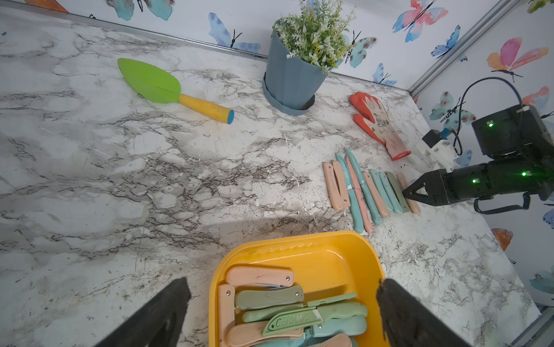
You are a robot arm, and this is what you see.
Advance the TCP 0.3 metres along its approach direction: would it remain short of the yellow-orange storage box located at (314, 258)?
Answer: No.
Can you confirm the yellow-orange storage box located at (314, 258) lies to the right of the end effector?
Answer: Yes.
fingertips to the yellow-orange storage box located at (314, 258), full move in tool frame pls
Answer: 0.058 metres right; 0.174 metres down; 0.171 metres forward.
